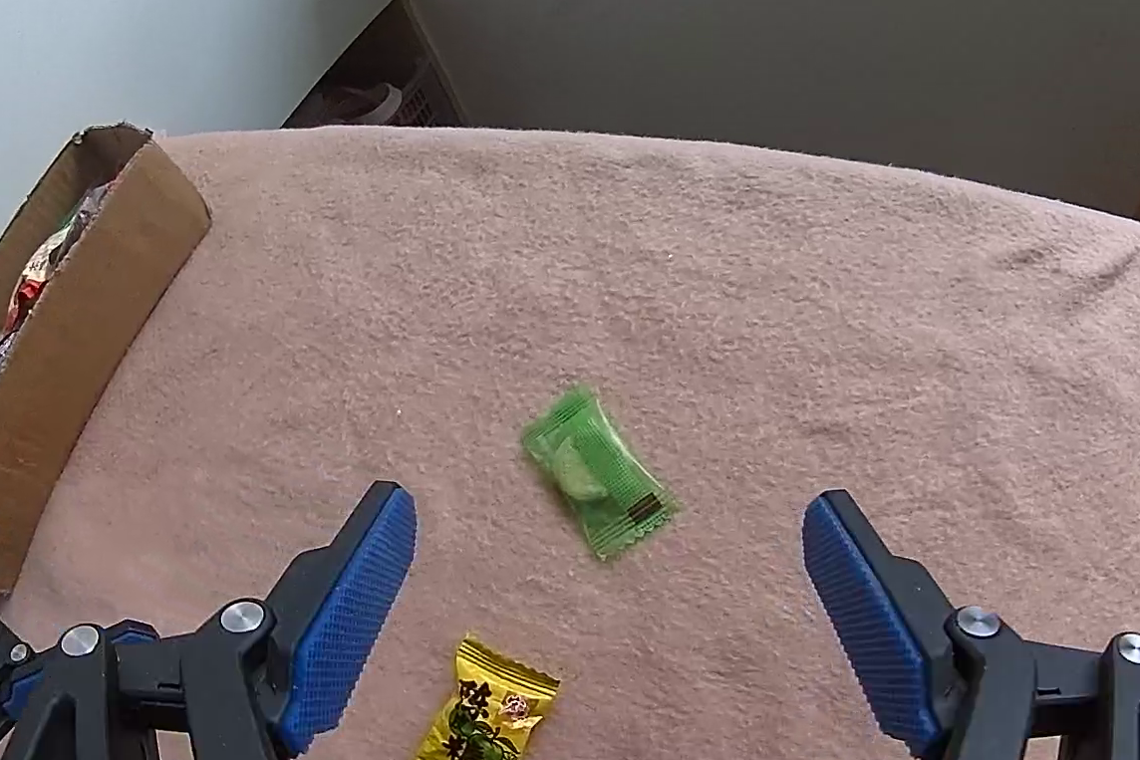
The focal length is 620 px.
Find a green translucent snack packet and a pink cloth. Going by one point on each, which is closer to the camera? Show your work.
Green translucent snack packet: at (614, 501), depth ~ 16.1 cm
Pink cloth: at (1112, 424), depth ~ 13.4 cm
Comparison: 13.4 < 16.1
Answer: pink cloth
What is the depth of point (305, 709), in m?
0.061
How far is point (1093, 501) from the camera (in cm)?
12.7
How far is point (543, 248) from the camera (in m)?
0.214
